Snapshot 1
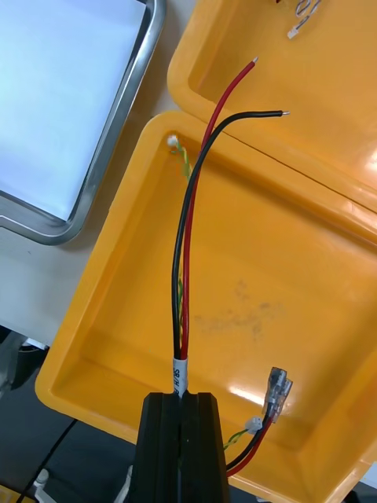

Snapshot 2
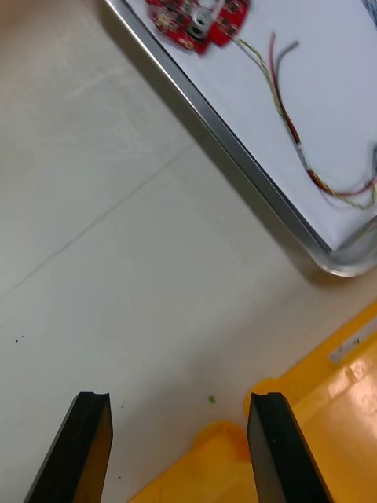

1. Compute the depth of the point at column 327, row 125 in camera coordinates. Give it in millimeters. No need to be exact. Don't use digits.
two hundred eighty millimetres
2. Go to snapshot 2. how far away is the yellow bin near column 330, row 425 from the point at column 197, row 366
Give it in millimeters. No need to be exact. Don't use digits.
one hundred forty-two millimetres
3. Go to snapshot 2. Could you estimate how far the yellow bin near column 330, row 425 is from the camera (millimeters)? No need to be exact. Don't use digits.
two hundred ninety-two millimetres
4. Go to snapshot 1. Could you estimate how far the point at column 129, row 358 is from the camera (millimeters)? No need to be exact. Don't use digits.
three hundred sixty-three millimetres
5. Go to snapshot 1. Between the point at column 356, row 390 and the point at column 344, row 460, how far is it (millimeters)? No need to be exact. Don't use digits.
seventy-three millimetres
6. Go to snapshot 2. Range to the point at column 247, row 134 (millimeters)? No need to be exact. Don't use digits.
two hundred seventy-five millimetres
